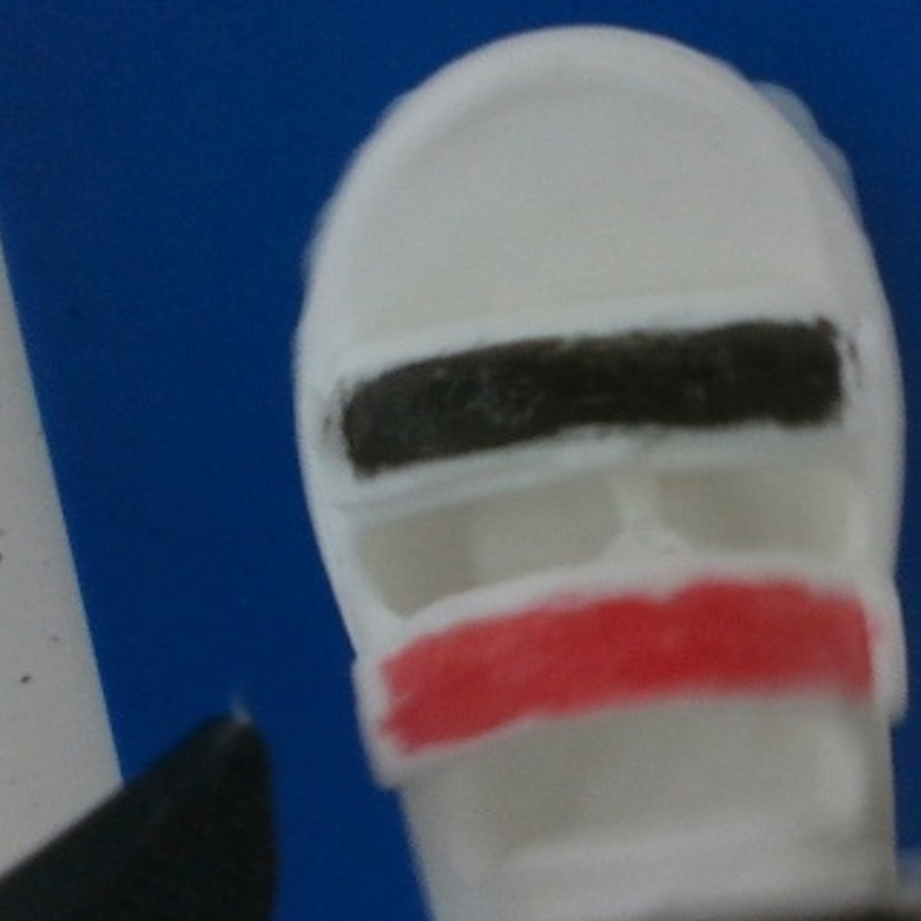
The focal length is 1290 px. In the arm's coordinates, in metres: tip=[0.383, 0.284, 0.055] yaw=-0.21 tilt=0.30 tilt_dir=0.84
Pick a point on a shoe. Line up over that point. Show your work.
Shoe: at (609, 569)
Where the gripper would land: (626, 821)
Offset right in the image ≈ -0.007 m
Offset up in the image ≈ 0.028 m
Image right, in the arm's axes = (cos(yaw), sin(yaw)) = (cos(-0.21), sin(-0.21)) = (0.978, -0.208)
Image up, in the arm's axes = (-sin(yaw), cos(yaw)) = (0.208, 0.978)
Move = offset right * image right + offset up * image up = -0.007 * (0.978, -0.208) + 0.028 * (0.208, 0.978) = (-0.001, 0.029) m
Target = tip + move = (0.383, 0.284) + (-0.001, 0.029) = (0.382, 0.313) m
Length of the move = sqrt((-0.001)^2 + 0.029^2) = 0.029 m
Lined up to begin with (within 0.02 m)? 0.029 >= 0.02, so no
